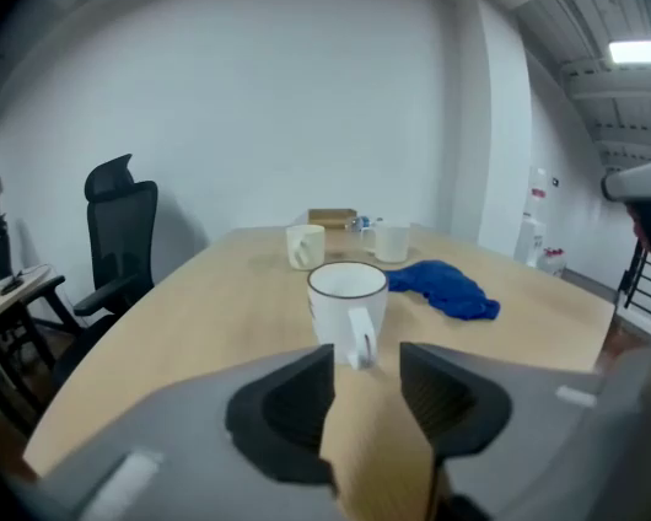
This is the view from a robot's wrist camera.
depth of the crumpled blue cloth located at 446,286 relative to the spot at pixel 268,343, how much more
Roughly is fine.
The front-to-back separation from the spot at pixel 268,343 back to the crumpled blue cloth located at 446,286 is 36 mm.
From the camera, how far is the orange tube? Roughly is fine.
I can't find the orange tube in this picture.
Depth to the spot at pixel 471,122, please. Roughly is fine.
Relative to the camera, the spot at pixel 471,122 sits at a depth of 672 mm.
